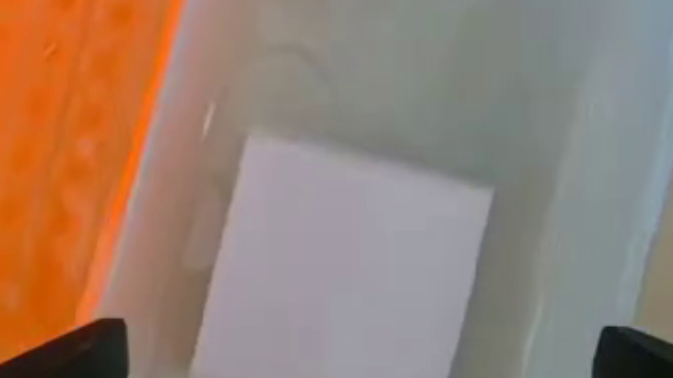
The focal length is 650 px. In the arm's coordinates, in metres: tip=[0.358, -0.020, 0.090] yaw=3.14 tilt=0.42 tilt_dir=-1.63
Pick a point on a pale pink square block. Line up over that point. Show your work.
Pale pink square block: at (345, 279)
Going straight down, the gripper lands at: (330, 328)
Offset right in the image ≈ 0.005 m
Offset up in the image ≈ 0.015 m
Image right, in the arm's axes = (cos(yaw), sin(yaw)) = (cos(3.14), sin(3.14)) = (-1.000, 0.002)
Image up, in the arm's axes = (-sin(yaw), cos(yaw)) = (-0.002, -1.000)
Move = offset right × image right + offset up × image up = 0.005 × (-1.000, 0.002) + 0.015 × (-0.002, -1.000) = (-0.005, -0.015) m
Target = tip + move = (0.358, -0.020) + (-0.005, -0.015) = (0.353, -0.035) m
Length of the move = √((-0.005)² + (-0.015)²) = 0.016 m
Lined up to begin with (within 0.02 m)? 0.016 < 0.02, so yes
